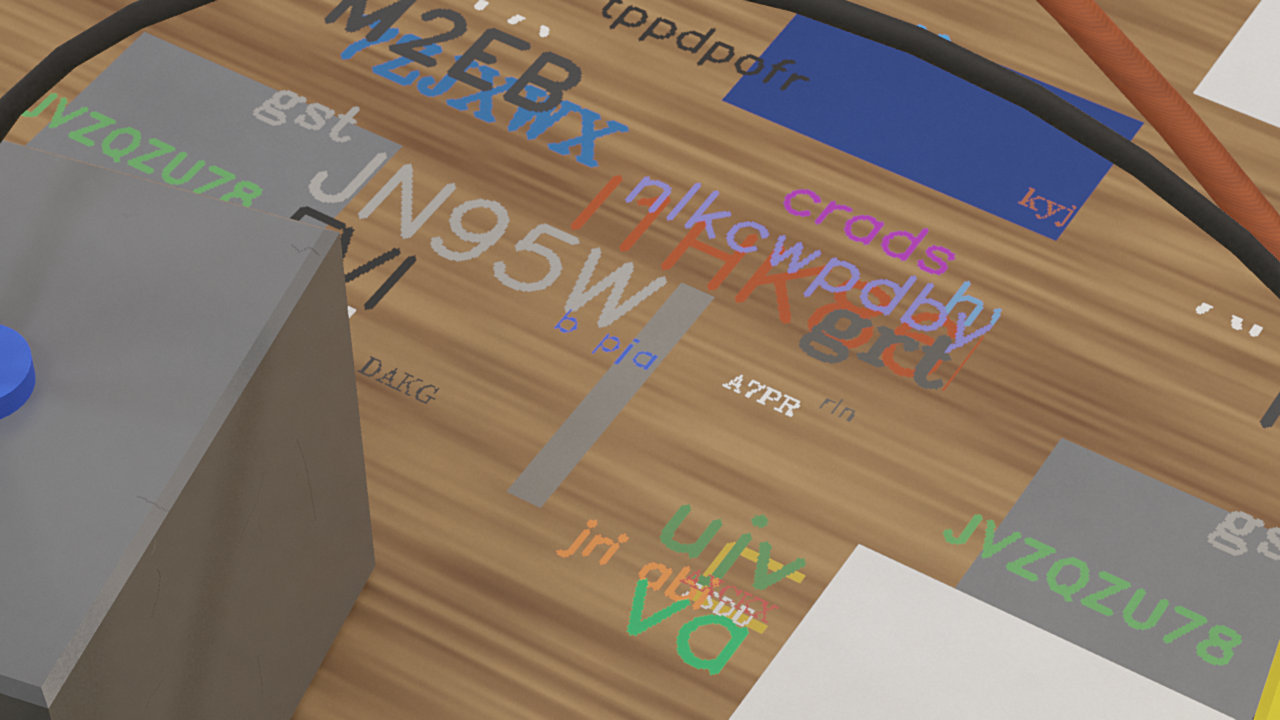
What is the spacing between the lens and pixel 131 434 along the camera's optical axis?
57.0cm

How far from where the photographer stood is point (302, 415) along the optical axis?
0.61 metres

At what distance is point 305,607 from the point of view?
63.9 cm

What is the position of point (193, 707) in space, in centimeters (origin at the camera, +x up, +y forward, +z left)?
(-6.0, 59.7, 7.7)

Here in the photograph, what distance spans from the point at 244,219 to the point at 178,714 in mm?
87

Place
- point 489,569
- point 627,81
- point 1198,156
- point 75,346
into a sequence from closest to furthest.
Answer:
point 1198,156, point 75,346, point 489,569, point 627,81

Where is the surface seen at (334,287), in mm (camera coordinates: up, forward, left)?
(13, 608, 54)

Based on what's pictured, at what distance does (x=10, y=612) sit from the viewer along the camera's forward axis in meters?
0.55

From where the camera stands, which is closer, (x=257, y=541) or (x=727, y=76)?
(x=257, y=541)

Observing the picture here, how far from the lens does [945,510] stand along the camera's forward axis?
683 mm

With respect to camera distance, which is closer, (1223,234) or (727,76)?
(1223,234)

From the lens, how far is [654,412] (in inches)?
27.59

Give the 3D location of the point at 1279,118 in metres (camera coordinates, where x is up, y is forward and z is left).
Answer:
(0.053, 0.756, -0.140)

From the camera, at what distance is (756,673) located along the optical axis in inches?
25.85

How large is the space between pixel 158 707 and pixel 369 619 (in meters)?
0.09

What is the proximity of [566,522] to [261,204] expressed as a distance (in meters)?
0.11

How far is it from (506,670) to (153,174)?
0.16 m

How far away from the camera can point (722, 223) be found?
0.74 m

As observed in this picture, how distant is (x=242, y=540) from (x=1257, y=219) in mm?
187

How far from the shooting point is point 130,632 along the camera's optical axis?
56.0 centimetres

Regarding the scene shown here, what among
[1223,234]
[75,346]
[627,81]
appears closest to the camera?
[1223,234]

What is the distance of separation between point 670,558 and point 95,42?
27.4cm

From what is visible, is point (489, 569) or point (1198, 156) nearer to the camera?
point (1198, 156)
